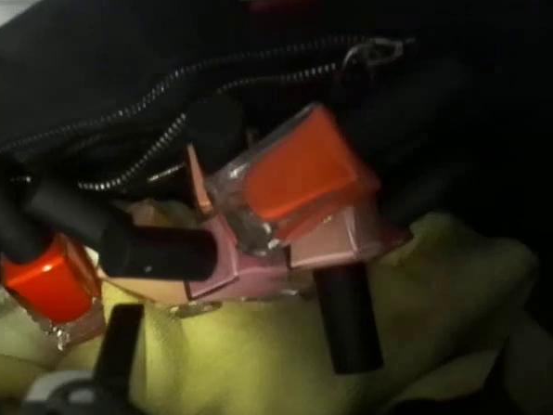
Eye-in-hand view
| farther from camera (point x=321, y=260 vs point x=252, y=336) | point x=252, y=336 |
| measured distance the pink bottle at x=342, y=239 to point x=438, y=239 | 6.8 centimetres |
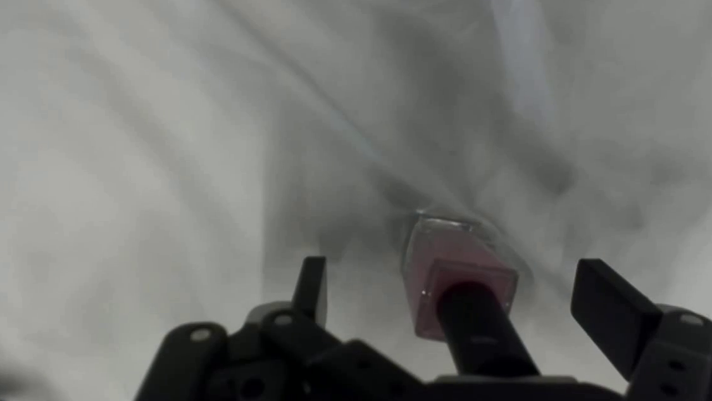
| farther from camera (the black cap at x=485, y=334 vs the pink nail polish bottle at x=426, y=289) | the pink nail polish bottle |
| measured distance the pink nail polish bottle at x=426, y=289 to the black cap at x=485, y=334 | 2.8 centimetres |
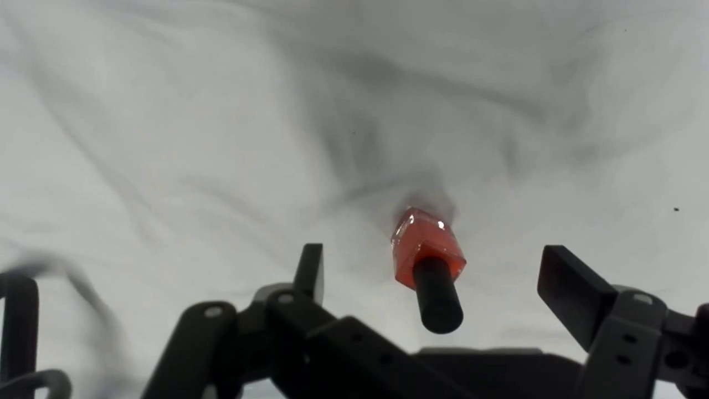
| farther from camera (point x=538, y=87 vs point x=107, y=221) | point x=107, y=221 |
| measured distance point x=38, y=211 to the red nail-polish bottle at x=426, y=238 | 22.6 centimetres |
